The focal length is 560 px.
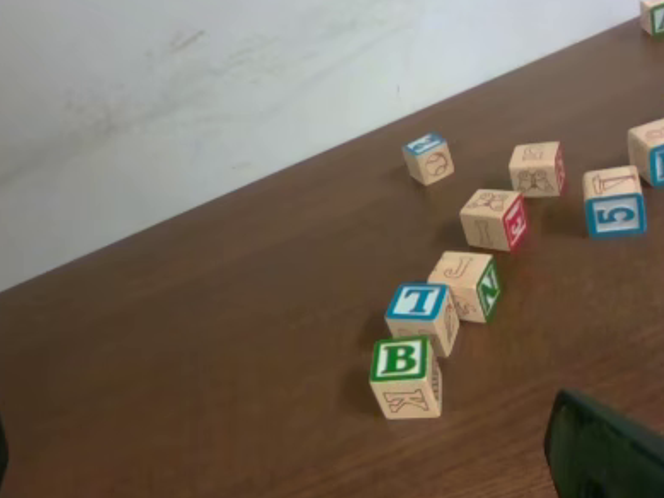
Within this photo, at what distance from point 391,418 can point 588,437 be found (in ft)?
0.747

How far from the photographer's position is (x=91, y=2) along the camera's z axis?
1.664 ft

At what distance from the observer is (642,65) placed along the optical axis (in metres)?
0.529

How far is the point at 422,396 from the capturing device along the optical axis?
0.292 metres

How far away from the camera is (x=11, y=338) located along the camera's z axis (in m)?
0.537

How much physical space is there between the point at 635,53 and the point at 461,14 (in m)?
0.169

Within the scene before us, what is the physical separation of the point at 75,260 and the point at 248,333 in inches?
13.32

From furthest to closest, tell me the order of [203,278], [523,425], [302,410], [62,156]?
[62,156] > [203,278] > [302,410] > [523,425]

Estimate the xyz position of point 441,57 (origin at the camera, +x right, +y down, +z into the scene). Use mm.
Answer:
(116, -207, 601)

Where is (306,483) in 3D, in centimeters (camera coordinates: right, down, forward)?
(-1.4, 12.2, 29.3)

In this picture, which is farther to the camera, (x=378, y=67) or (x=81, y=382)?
(x=378, y=67)

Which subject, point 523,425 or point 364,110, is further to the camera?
point 364,110

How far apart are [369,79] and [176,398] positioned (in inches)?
15.34

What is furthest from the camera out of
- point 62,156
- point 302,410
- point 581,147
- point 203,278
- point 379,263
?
point 62,156

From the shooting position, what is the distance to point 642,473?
7.6cm

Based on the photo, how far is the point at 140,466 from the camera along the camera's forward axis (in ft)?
1.114

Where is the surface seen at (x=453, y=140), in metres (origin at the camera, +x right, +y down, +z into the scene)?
(0.115, -0.105, 0.542)

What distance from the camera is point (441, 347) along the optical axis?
0.324 metres

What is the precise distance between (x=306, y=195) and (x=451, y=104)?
0.191 meters

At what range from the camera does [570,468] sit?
0.306ft

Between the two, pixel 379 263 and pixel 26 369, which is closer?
pixel 379 263

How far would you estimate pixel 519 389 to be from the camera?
0.970 feet

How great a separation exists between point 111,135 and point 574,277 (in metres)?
0.467
